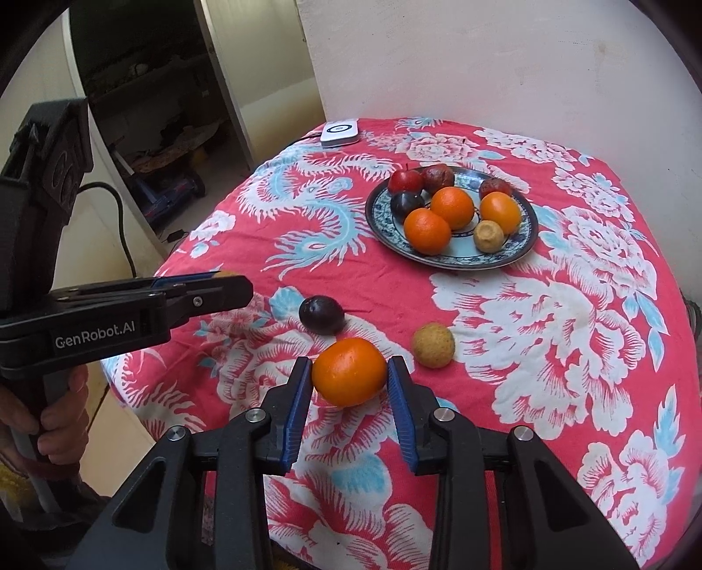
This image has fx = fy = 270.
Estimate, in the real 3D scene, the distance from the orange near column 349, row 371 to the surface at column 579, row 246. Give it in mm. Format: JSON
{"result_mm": 225}

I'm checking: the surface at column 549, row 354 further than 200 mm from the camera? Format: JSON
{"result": false}

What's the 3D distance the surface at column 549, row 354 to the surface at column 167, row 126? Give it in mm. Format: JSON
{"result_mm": 3916}

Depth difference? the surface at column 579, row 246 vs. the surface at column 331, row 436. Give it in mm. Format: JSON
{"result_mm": 49}

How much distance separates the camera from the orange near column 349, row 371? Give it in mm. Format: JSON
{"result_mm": 110}

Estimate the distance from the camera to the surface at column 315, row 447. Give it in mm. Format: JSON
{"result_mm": 121}

